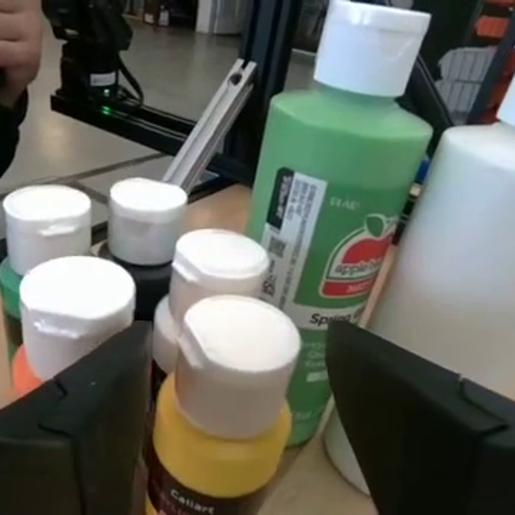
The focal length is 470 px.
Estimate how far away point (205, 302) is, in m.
0.109
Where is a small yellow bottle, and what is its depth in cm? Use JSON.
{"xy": [223, 417], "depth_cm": 9.7}
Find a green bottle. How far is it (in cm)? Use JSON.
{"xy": [344, 142], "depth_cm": 12.7}
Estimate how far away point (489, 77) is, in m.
1.855
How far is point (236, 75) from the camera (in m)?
0.395
